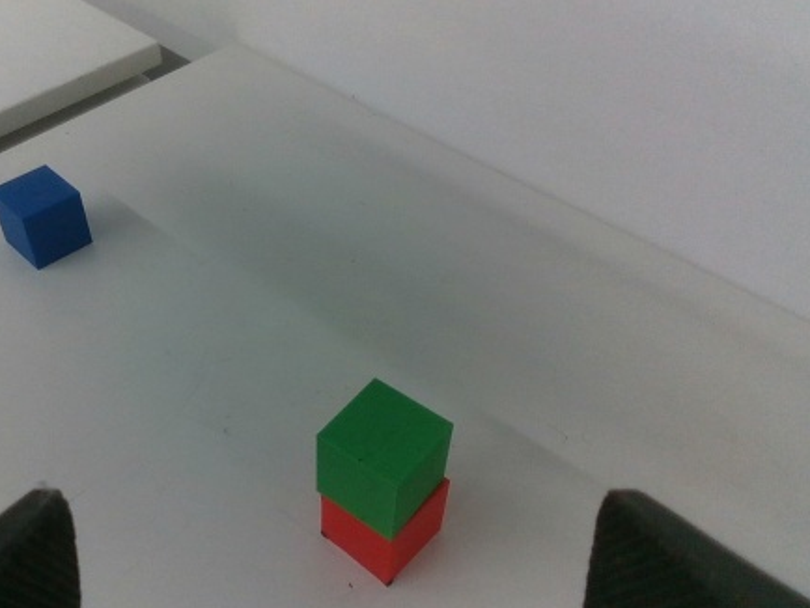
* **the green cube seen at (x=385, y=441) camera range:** 41.4 centimeters.
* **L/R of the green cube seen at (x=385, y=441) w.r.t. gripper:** Right.
